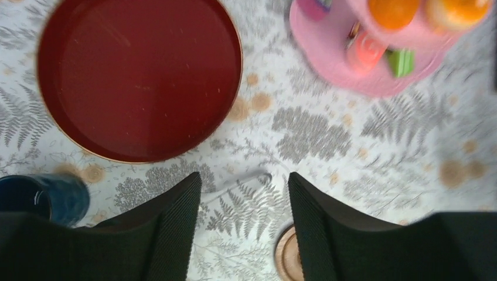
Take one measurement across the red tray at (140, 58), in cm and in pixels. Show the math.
Actual span: about 29.2 cm
Edge pixels: (38, 81), (240, 81)
Span in the image = 240 - 38 = 202 px
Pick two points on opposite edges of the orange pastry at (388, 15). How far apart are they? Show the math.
Actual span: about 5.0 cm
Edge pixels: (372, 15), (414, 15)
Span in the image = 414 - 372 = 42 px
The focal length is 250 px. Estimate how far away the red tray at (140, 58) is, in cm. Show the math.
Distance = focal length * actual span / span in the image = 250 * 29.2 / 202 = 36.1 cm
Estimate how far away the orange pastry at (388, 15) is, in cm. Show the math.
Distance = focal length * actual span / span in the image = 250 * 5.0 / 42 = 29.8 cm
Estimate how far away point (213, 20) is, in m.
0.40
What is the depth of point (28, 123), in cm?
38.1
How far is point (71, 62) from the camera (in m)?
0.38
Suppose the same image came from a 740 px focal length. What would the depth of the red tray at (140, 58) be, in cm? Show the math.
Distance = focal length * actual span / span in the image = 740 * 29.2 / 202 = 107.0 cm
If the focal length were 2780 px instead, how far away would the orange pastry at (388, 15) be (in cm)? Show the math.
Distance = focal length * actual span / span in the image = 2780 * 5.0 / 42 = 331.0 cm
